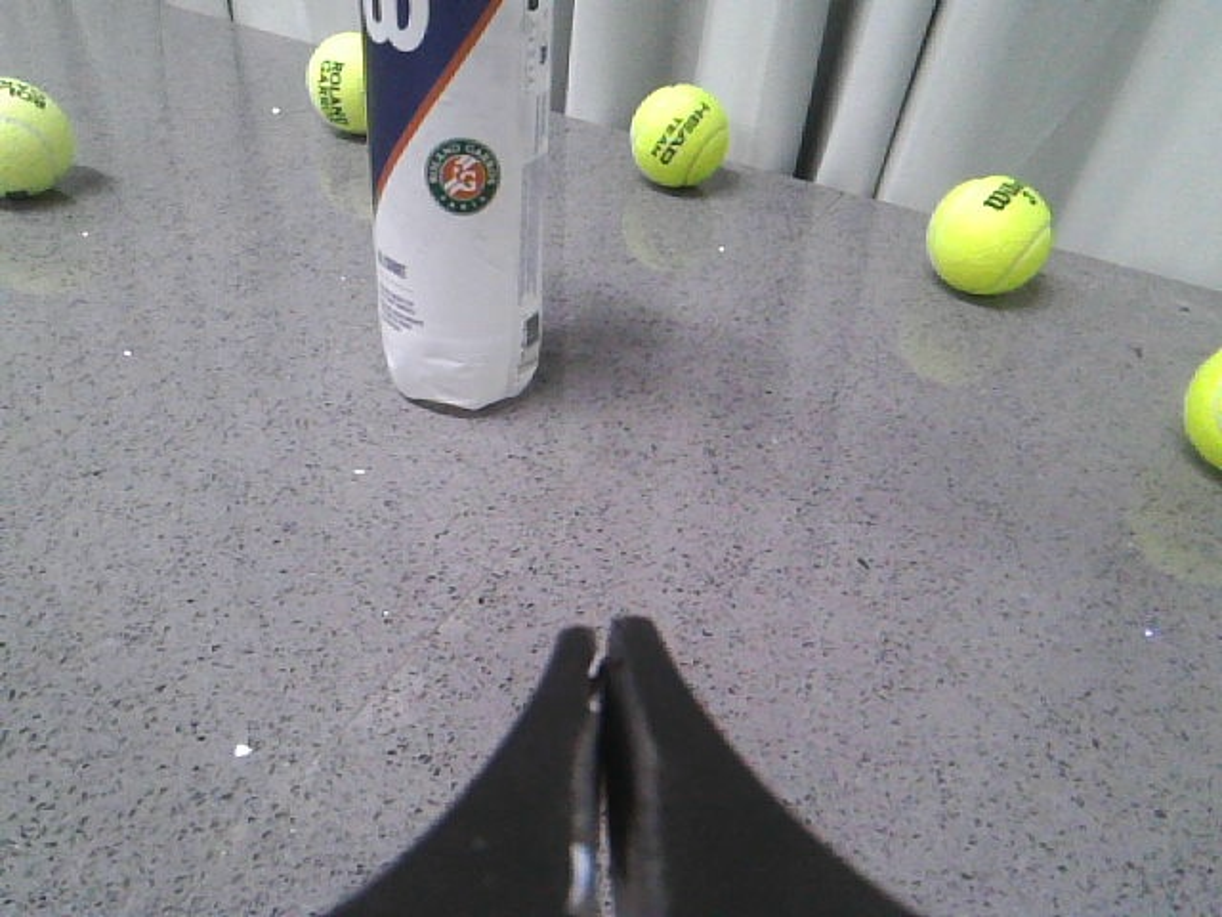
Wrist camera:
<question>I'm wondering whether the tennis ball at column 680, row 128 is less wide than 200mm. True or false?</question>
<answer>true</answer>
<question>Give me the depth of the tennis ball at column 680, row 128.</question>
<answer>roughly 60.8cm</answer>
